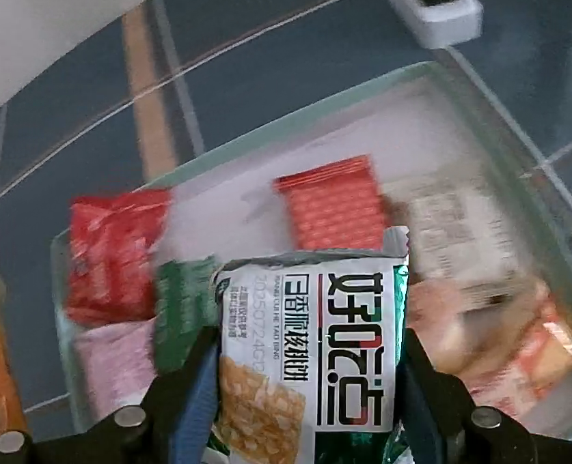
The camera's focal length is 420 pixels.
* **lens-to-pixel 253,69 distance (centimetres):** 32.0
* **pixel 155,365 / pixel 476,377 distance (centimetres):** 17.0
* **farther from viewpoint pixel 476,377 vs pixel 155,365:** pixel 155,365
